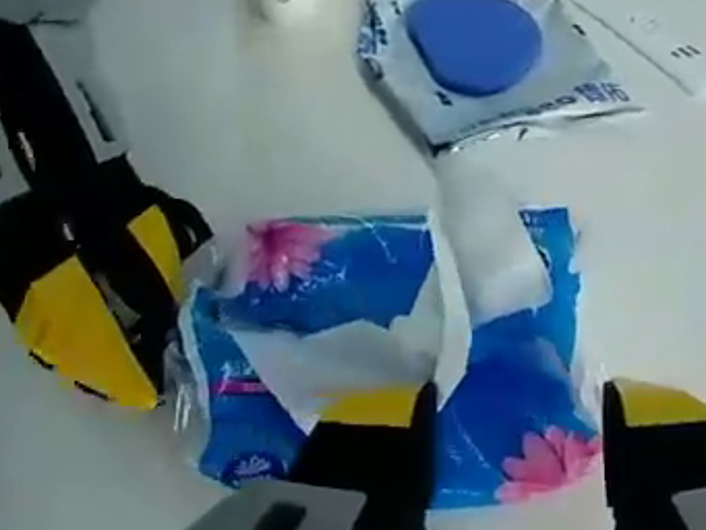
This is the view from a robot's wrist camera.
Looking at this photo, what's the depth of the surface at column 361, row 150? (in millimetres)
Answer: 218
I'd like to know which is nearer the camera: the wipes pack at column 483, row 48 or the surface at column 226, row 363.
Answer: surface at column 226, row 363
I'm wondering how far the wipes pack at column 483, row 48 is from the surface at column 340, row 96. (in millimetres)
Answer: 88
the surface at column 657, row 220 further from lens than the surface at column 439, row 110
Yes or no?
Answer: no
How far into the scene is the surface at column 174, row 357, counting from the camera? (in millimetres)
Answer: 149
